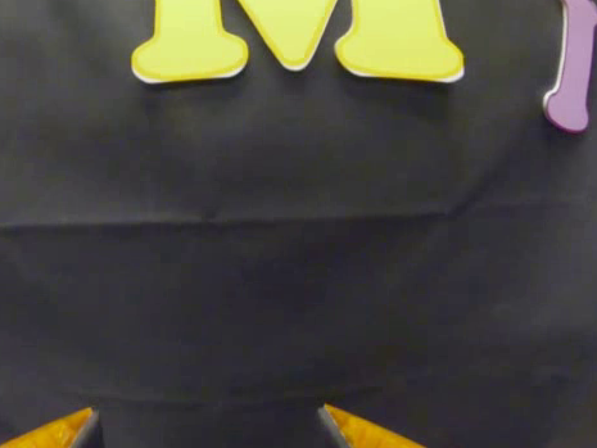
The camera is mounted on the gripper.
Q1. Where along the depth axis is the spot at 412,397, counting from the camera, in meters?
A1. About 0.478 meters from the camera.

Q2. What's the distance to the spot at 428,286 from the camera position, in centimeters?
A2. Around 45.4 centimeters.

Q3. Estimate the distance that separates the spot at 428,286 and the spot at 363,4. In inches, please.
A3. The distance is about 13.9 inches.

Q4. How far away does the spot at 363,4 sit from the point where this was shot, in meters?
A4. Roughly 0.357 meters from the viewpoint.

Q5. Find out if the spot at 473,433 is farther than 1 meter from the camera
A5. no

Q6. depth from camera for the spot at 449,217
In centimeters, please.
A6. It's roughly 44.3 centimeters from the lens.

